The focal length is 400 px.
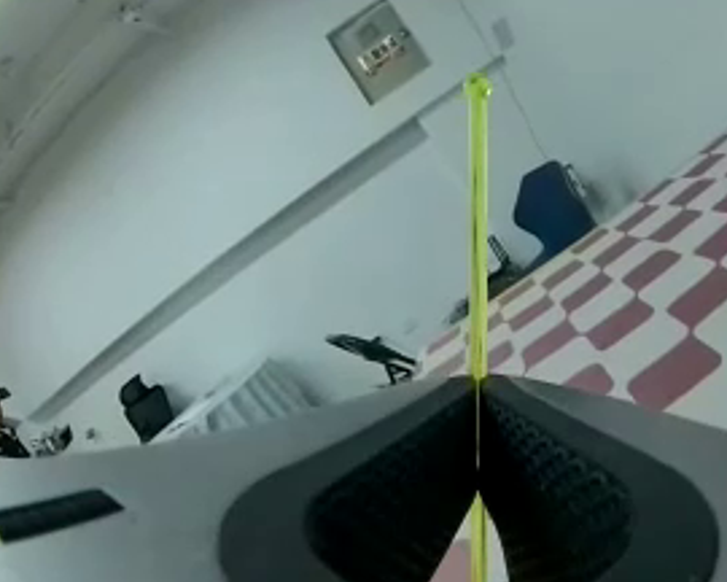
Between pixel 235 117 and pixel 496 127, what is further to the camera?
pixel 235 117

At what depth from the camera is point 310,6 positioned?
89.82 inches

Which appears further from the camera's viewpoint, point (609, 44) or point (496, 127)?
point (496, 127)

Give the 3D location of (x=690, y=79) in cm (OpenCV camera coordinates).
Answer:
(90.9, -56.1, 78.7)

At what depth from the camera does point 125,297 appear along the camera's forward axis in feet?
10.71

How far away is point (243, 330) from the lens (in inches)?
124.46

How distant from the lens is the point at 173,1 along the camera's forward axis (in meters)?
2.39

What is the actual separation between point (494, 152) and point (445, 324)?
4.002ft

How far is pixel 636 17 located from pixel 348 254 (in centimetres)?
224.7

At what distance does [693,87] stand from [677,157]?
1.428 feet

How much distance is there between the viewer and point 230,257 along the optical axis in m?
3.01

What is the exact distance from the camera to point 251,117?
2.60 meters

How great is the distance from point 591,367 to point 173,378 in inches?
141.09

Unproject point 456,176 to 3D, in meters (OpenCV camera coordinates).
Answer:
(0.576, -0.717, 2.472)

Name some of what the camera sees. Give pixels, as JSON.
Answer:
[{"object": "thin yellow star stick", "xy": [477, 273]}]

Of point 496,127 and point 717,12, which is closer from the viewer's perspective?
point 717,12

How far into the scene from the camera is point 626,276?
0.51 meters

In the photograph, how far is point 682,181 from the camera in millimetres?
597
